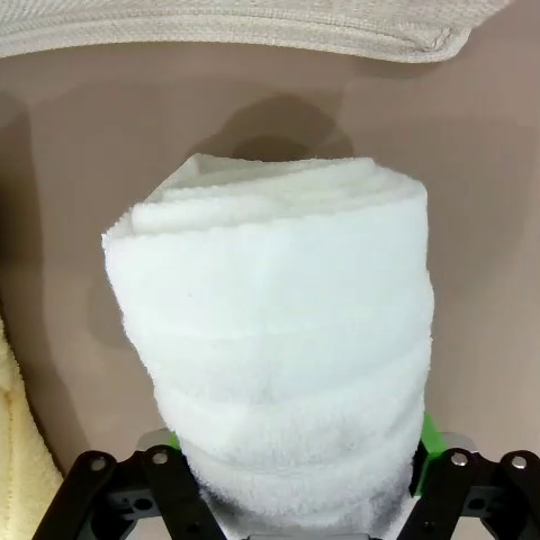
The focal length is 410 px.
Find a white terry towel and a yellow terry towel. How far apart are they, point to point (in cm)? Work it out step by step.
White terry towel: at (270, 281), depth ~ 7.4 cm
Yellow terry towel: at (10, 480), depth ~ 12.4 cm
Gap across the image ~ 15.1 cm
Depth gap = 12.4 - 7.4 = 5.0 cm
Distance = sqrt(gap across the image**2 + depth gap**2) = sqrt(15.1**2 + 5.0**2) = 15.9 cm
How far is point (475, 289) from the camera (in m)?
0.15
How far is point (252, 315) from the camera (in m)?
0.07
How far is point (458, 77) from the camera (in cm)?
12.2
